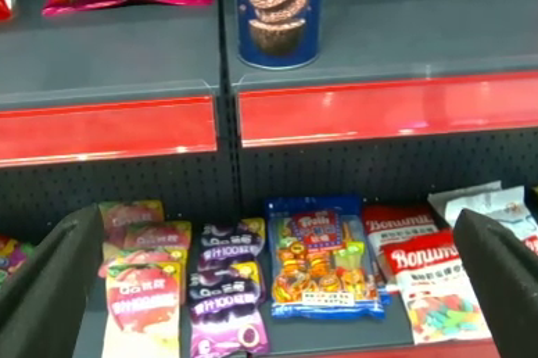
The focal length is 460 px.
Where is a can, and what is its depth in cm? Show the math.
Pixel: (278, 9)
Opposite edges: (239, 27), (319, 27)
Apparent span = 319 − 239 = 80 px
Physical span ≈ 6.5 cm
Depth = focal length × physical span / apparent span = 460 × 6.5 / 80 = 37.4 cm
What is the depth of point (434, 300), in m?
0.691
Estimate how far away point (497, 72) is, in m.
0.362
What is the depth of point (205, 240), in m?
0.801
